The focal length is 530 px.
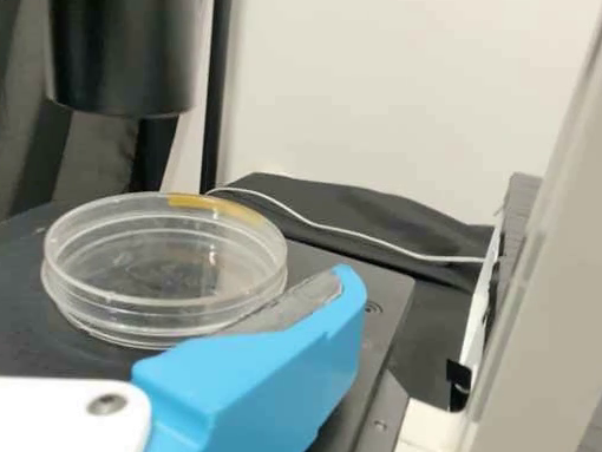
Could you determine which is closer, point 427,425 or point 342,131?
point 427,425

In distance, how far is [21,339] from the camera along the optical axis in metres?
0.166

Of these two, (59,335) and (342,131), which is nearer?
(59,335)

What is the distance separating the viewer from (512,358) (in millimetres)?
124

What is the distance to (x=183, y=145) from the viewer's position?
0.930m

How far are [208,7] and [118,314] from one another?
762 mm

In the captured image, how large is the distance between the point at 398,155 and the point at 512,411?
2.272 feet

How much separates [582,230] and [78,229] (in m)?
0.166

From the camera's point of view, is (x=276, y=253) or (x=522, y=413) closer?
(x=522, y=413)

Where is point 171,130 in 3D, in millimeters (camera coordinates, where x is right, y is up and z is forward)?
(-225, 166, 913)

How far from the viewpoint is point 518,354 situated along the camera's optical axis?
0.405ft

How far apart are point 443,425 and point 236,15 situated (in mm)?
772

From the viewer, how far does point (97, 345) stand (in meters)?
0.168

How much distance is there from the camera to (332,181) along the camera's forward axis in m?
0.851

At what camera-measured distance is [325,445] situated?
0.482 feet

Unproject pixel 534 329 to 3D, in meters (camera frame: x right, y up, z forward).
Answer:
(0.051, -0.023, 0.120)

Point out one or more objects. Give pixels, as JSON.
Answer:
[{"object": "clear dish", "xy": [165, 273]}]

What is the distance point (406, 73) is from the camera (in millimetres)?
758
